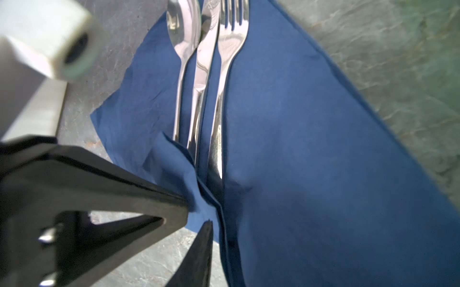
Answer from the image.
To face the utensils @ column 206, row 61 head-on, the hand should translate 0.7 in to the left and 3.2 in up.
Along the camera's viewing axis, the paper napkin @ column 310, row 149 is 3.6 in out.
The gripper-frame vertical offset from the gripper line to the paper napkin @ column 310, row 149 comes out to 1.6 in up.
With respect to the fingers, the paper napkin @ column 310, row 149 is located on the right.
Only counting the approach direction, the utensils @ column 206, row 61 are forward of the fingertip plane by 2.8 in.
